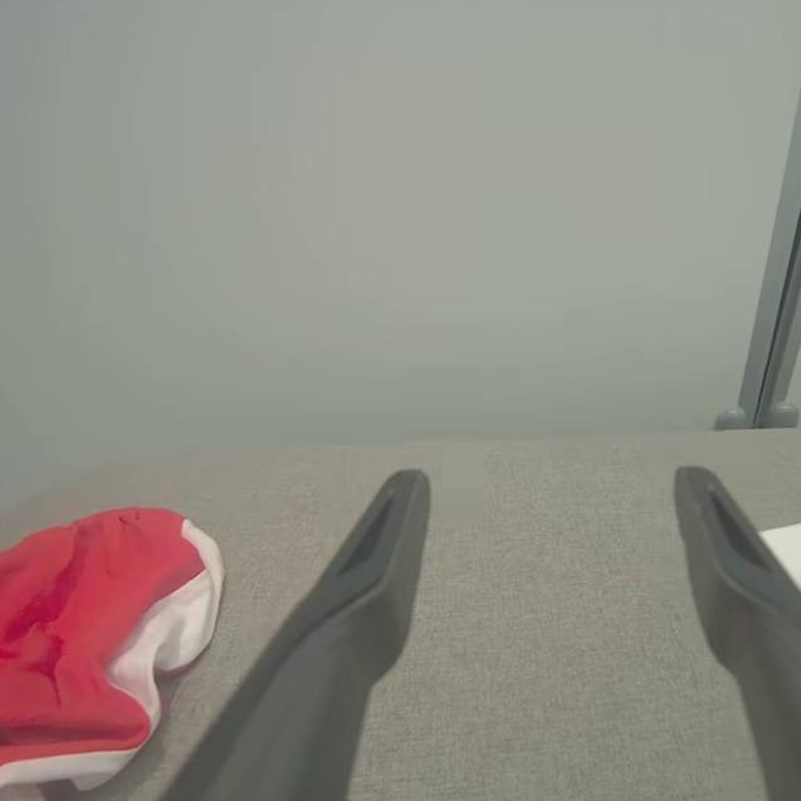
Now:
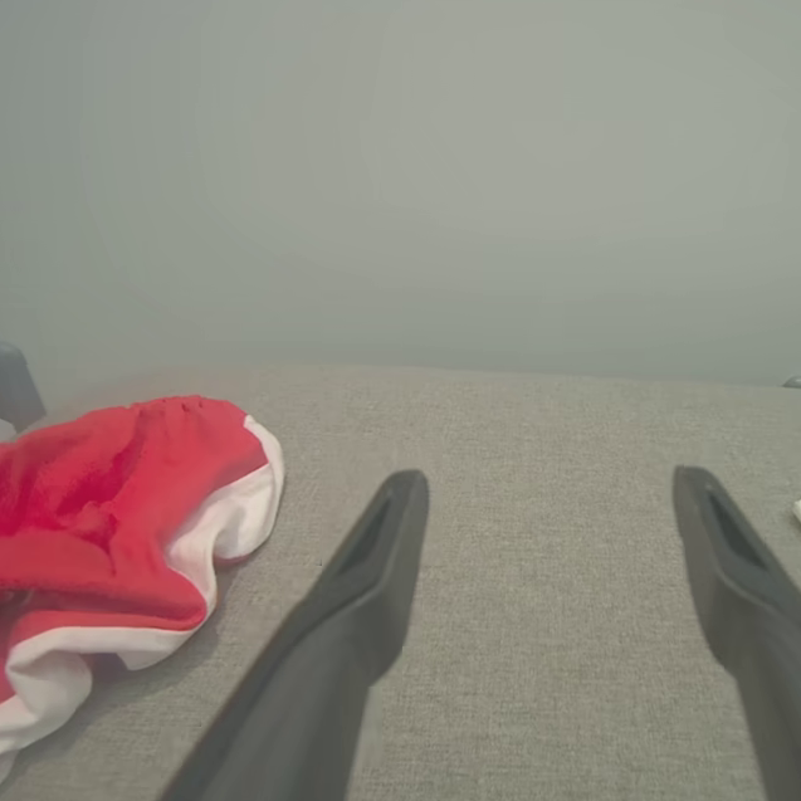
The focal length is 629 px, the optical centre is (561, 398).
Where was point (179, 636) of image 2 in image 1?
[125, 755]
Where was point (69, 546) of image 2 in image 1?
[15, 680]
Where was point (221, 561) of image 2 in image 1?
[164, 673]
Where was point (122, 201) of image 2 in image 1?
[54, 300]
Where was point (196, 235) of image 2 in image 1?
[132, 326]
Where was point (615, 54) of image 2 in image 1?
[525, 127]
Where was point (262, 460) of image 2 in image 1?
[199, 567]
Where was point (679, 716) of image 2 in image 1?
[598, 778]
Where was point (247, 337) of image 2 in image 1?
[190, 420]
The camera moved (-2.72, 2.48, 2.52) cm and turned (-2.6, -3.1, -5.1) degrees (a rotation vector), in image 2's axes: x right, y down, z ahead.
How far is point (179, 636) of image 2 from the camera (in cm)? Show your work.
Match in image 1: (125, 755)
Lens distortion: too large to triangulate
Depth: about 21.5 cm
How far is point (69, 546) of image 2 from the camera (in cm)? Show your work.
Match in image 1: (15, 680)
Lens distortion: too large to triangulate
Depth: about 21.1 cm
